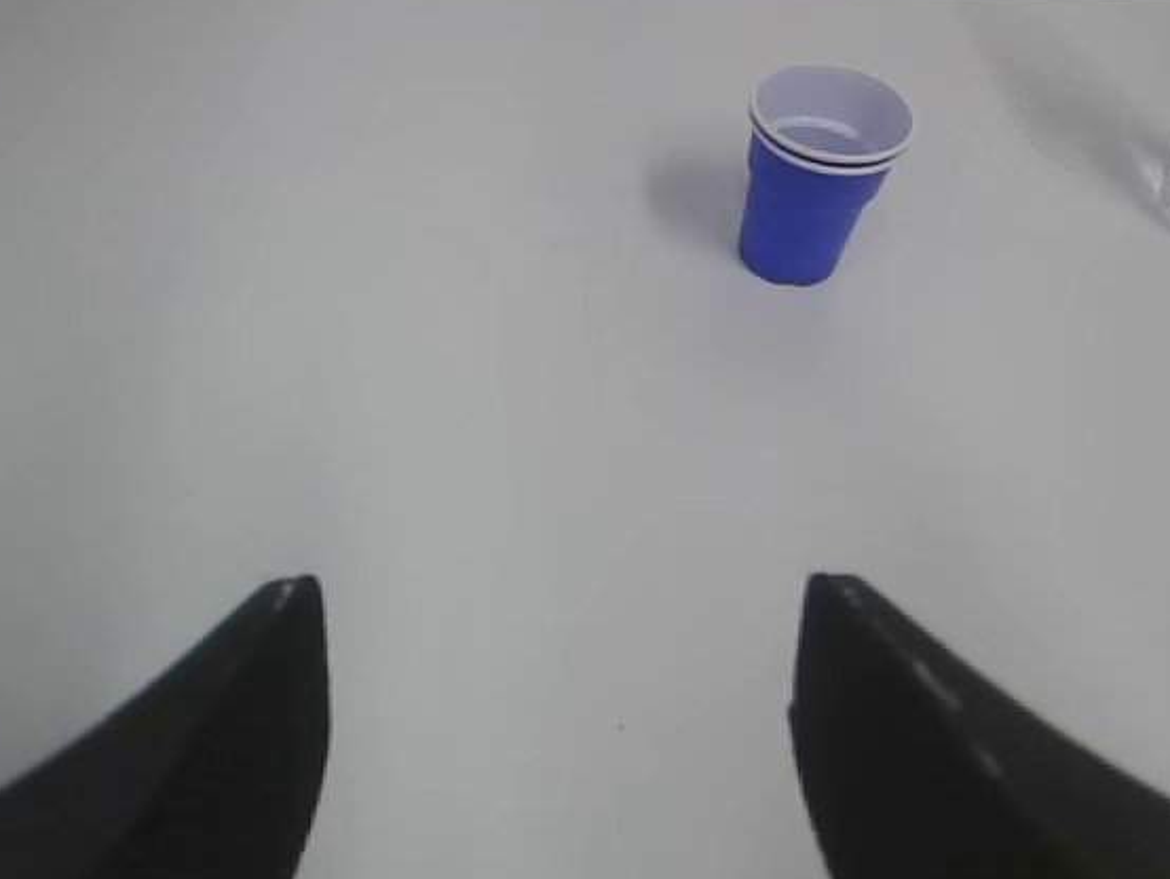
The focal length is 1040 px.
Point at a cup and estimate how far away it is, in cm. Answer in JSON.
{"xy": [833, 127], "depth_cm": 50.7}
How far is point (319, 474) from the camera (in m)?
0.434
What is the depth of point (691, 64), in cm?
63.6
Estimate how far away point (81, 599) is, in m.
0.394
